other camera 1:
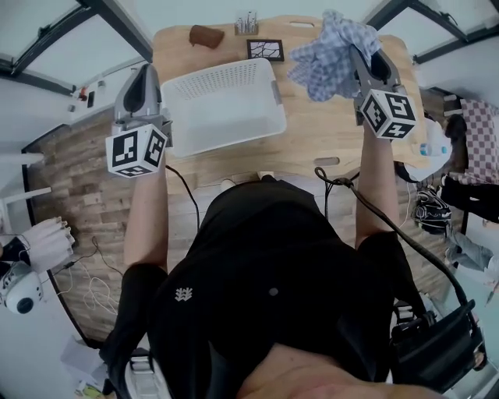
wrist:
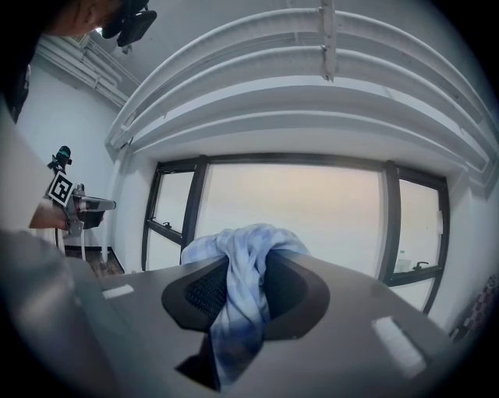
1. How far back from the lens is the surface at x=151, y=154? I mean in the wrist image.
116.1 cm
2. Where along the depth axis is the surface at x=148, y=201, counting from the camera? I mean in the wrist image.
136.0 cm
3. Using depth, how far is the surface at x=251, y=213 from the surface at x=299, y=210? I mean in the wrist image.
36.7 cm
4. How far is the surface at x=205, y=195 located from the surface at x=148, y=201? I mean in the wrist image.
101.0 cm
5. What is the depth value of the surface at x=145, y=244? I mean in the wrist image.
129.7 cm
